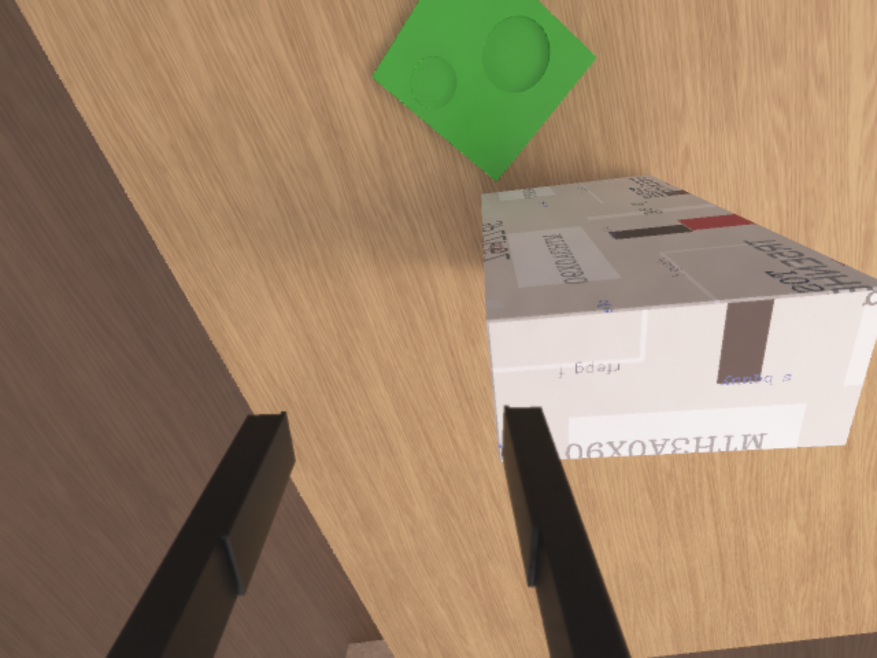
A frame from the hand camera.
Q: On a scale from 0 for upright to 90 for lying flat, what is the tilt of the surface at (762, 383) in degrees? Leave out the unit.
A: 90
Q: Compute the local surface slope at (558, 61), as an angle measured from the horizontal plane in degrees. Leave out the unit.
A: 0
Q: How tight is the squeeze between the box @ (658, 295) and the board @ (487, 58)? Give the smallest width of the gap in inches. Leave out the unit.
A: 0.3
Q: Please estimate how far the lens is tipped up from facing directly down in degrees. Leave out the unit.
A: 26
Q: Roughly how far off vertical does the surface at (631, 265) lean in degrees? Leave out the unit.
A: 0
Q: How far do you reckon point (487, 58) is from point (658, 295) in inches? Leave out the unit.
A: 9.4
